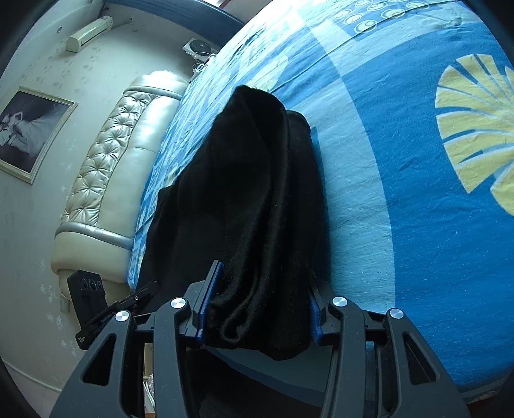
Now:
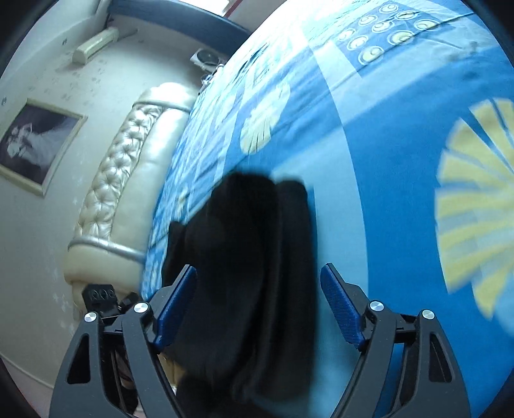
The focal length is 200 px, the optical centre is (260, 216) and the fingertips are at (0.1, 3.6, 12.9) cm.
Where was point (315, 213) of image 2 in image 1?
[320, 148]
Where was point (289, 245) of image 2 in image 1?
[296, 167]
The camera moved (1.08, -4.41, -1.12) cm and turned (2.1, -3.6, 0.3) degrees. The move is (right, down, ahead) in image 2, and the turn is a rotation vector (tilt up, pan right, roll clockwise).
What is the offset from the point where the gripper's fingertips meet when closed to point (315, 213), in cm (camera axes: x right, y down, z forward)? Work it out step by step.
Same point in image 1: (320, 148)
Lens distortion: too large to triangulate
Depth ≈ 15.0 cm
Right of the camera ≈ 4.3 cm
Down from the camera ≈ -0.2 cm
From the fingertips = (right, down, depth) - fingertips = (4.3, -0.2, 15.0) - (0.1, 3.6, 12.9) = (4.2, -3.8, 2.1) cm
If I closed now, would that point be between the fingertips? no
